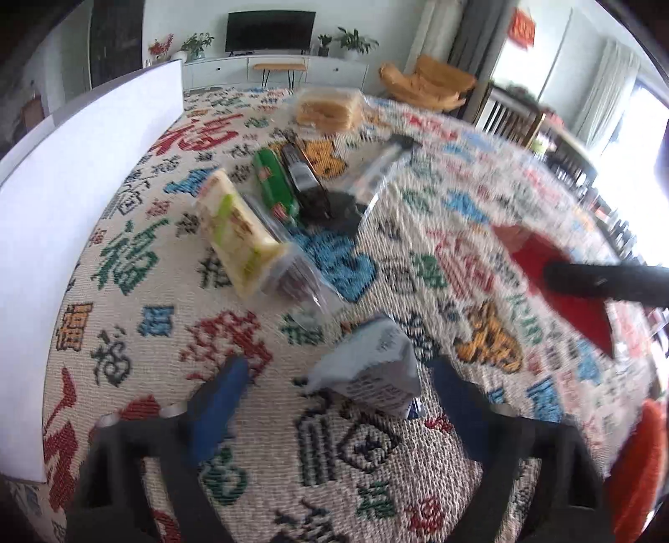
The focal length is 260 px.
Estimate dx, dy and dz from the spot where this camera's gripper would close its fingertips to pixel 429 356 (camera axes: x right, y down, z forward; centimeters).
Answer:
(5.2, 0.5, 0.6)

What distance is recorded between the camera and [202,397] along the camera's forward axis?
7.3cm

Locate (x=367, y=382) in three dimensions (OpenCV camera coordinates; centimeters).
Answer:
(1.1, 3.6, 9.2)

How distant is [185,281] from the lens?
0.136 metres

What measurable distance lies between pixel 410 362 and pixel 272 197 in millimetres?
138

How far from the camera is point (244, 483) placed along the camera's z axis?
0.085 m

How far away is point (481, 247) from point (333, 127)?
21.5cm

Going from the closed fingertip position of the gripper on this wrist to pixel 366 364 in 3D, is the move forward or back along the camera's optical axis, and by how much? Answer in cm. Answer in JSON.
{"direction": "back", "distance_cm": 4.2}

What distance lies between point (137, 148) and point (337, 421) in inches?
12.69

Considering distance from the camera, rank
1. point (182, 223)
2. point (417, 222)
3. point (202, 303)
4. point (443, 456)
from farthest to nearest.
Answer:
1. point (417, 222)
2. point (182, 223)
3. point (202, 303)
4. point (443, 456)

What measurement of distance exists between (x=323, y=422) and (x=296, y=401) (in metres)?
0.016

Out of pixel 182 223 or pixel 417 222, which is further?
pixel 417 222

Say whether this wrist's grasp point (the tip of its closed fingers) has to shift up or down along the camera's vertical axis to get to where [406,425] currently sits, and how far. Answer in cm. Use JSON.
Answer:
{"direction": "down", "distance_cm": 3.5}

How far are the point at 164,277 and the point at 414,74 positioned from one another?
8.658 ft

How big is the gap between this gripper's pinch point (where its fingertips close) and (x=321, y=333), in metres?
0.014

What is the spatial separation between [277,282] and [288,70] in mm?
2668

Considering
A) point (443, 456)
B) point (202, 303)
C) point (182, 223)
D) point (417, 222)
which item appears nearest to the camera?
point (443, 456)

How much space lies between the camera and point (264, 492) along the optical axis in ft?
0.278

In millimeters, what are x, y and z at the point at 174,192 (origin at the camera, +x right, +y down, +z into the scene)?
(-141, -82, 179)

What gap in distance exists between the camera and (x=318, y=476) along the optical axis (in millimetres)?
94

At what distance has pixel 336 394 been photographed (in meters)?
0.118

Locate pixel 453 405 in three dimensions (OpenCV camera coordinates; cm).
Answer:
(4.1, 4.2, 7.9)

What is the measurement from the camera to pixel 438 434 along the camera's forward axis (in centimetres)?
11.2

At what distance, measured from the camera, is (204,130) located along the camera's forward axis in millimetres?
253

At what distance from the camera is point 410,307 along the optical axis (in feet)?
0.506

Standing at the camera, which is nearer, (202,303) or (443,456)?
(443,456)

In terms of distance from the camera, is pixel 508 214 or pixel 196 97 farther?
pixel 196 97
